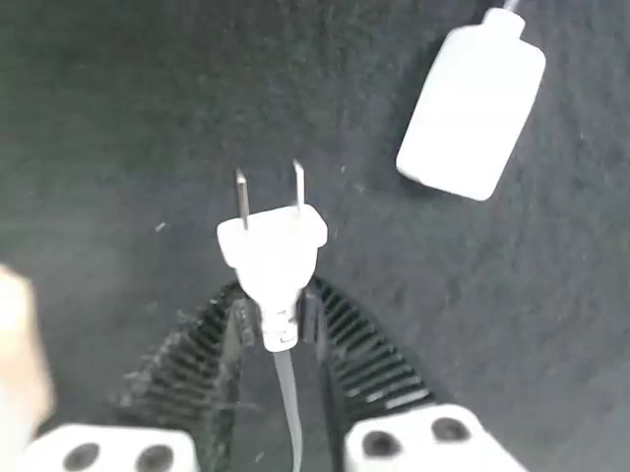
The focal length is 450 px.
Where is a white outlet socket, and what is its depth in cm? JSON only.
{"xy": [472, 108], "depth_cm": 13.6}
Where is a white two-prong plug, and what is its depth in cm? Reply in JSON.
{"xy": [272, 247], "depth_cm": 11.2}
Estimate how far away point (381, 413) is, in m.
0.083
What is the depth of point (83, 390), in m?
0.155
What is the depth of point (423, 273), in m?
0.180
